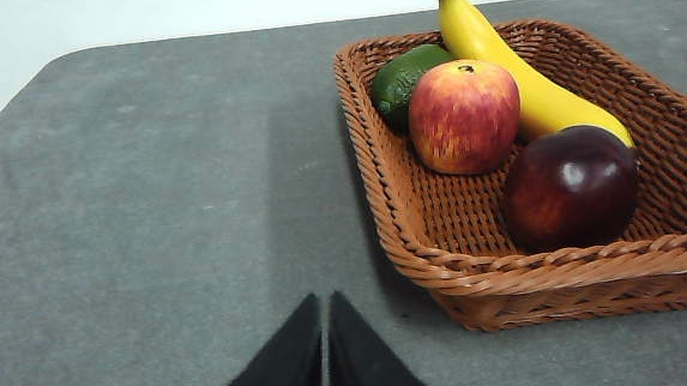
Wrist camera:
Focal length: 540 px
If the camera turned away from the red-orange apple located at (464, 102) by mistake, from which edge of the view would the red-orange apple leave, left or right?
Right.
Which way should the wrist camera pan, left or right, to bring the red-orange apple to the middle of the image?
Right.
